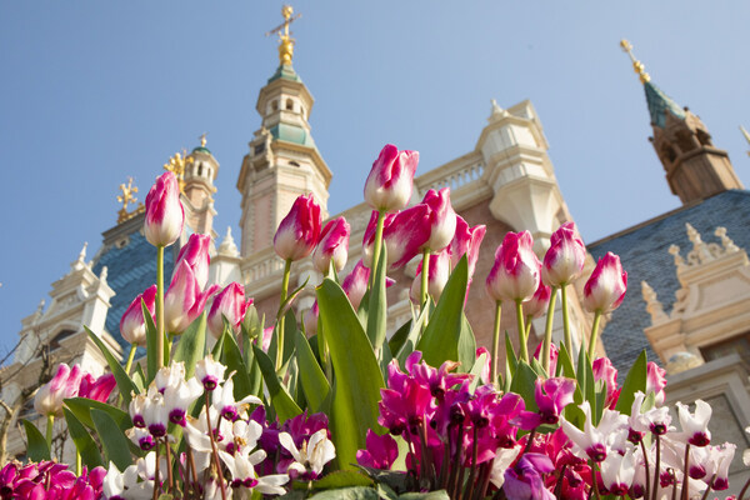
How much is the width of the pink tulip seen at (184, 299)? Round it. 4 cm
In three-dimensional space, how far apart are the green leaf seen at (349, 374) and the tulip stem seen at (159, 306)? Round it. 21 cm
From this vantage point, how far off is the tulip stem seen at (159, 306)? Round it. 100 cm
